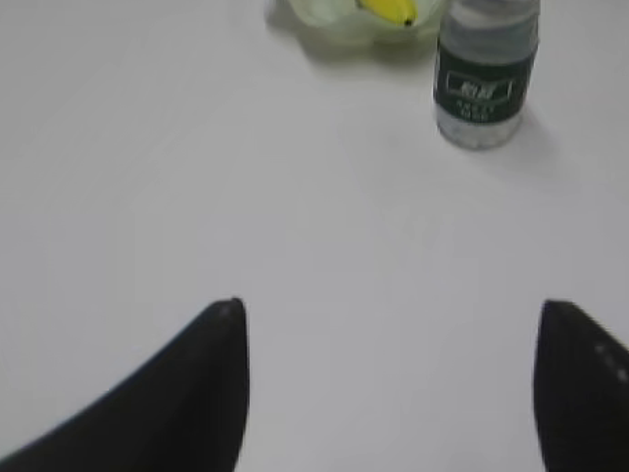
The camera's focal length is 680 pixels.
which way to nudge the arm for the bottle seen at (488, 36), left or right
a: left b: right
b
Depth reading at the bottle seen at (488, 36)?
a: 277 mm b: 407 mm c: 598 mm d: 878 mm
b
